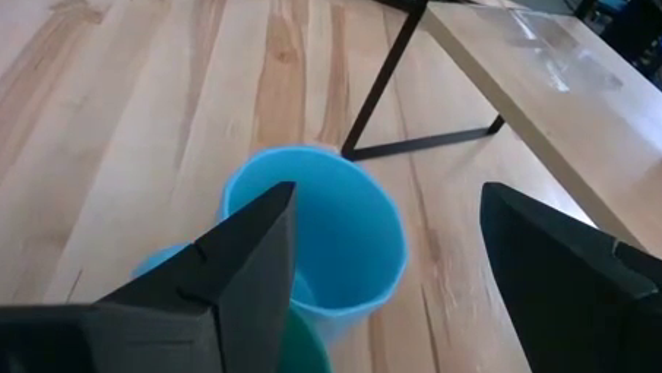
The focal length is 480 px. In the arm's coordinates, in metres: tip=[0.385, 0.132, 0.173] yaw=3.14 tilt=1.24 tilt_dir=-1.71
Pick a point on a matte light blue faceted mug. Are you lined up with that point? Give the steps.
Matte light blue faceted mug: pixel (351, 249)
Going straight down, the gripper lands at: (287, 363)
Error right in the image: about 0.034 m
Error up in the image: about 0.074 m
Image right, in the arm's axes = (cos(yaw), sin(yaw)) = (cos(3.14), sin(3.14)) = (-1.000, 0.002)
Image up, in the arm's axes = (-sin(yaw), cos(yaw)) = (-0.002, -1.000)
Move = error right * image right + error up * image up = 0.034 * (-1.000, 0.002) + 0.074 * (-0.002, -1.000) = (-0.034, -0.074) m
Target = tip + move = (0.385, 0.132) + (-0.034, -0.074) = (0.351, 0.058) m
Length of the move = sqrt((-0.034)^2 + (-0.074)^2) = 0.081 m
Lined up (within 0.02 m)? 0.081 >= 0.02, so no
